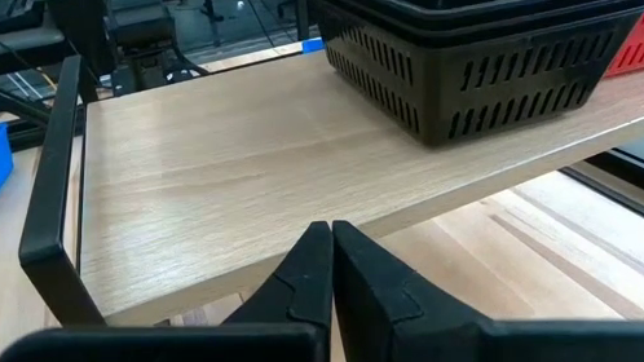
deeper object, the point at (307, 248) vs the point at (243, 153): point at (243, 153)
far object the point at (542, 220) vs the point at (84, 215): point at (542, 220)
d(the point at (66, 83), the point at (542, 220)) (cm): 37.8
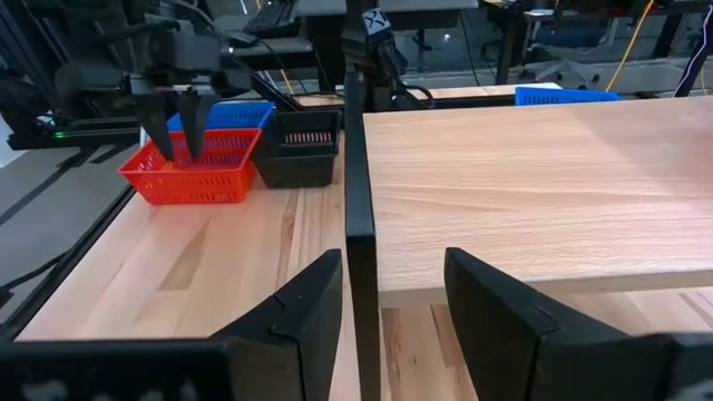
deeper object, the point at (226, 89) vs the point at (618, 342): point at (226, 89)
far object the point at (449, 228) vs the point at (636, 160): point at (636, 160)
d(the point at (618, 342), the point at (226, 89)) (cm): 42.7
